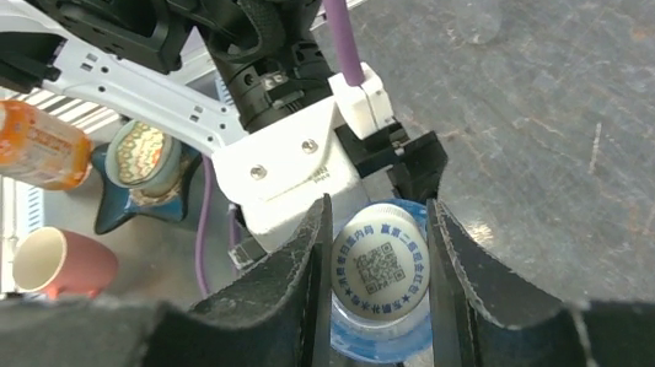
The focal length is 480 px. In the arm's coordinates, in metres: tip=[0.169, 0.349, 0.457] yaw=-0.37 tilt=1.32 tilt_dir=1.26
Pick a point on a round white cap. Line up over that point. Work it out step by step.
Round white cap: pixel (381, 253)
Spot straight below the gripper: (384, 211)
Offset right in the image: about 0.002 m
Offset up in the image: about -0.016 m
Image right, in the arm's axes = (cos(yaw), sin(yaw)) = (cos(-0.37), sin(-0.37)) = (0.932, -0.362)
Image up, in the arm's axes = (-sin(yaw), cos(yaw)) = (0.362, 0.932)
Move = offset right * image right + offset up * image up = 0.002 * (0.932, -0.362) + (-0.016) * (0.362, 0.932) = (-0.004, -0.016) m
Goal = tip + move = (0.169, 0.349) + (-0.004, -0.016) = (0.165, 0.333) m
Length of the move = sqrt((-0.004)^2 + (-0.016)^2) = 0.016 m
Lined up to begin with (within 0.02 m)? 0.016 < 0.02, so yes
